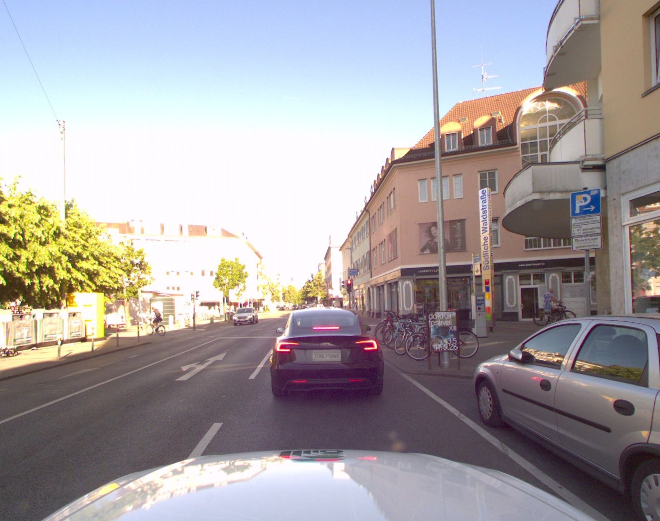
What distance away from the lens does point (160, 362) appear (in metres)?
10.6

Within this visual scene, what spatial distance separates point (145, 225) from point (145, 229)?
0.90 m

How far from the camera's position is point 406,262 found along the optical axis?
2775cm

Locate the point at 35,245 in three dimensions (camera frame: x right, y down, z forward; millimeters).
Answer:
(-12367, -621, 15677)

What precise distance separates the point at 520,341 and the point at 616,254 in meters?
6.19

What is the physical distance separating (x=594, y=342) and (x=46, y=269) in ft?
65.3

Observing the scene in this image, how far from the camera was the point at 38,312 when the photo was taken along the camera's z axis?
595 inches

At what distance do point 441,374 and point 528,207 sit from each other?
4894 millimetres

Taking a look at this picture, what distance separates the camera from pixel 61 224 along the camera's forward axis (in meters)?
17.5

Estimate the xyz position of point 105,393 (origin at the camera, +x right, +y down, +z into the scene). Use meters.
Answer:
(-4.14, 2.41, 6.69)

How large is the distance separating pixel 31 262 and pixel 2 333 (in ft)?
11.3

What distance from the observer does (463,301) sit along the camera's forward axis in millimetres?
26674

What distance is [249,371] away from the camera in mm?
8815

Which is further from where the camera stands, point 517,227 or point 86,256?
point 86,256

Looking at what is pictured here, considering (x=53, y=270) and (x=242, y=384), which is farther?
(x=53, y=270)

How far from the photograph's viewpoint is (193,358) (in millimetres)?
11534

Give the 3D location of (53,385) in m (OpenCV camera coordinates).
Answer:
(-6.10, 2.71, 7.95)

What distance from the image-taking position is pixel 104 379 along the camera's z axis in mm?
8383

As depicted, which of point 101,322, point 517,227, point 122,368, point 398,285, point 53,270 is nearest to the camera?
point 122,368

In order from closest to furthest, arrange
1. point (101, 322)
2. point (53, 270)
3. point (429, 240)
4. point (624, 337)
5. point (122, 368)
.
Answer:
point (624, 337) → point (122, 368) → point (53, 270) → point (101, 322) → point (429, 240)

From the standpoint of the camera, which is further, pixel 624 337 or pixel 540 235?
pixel 540 235

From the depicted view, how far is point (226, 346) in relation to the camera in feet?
47.7

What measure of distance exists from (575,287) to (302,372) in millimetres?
24374
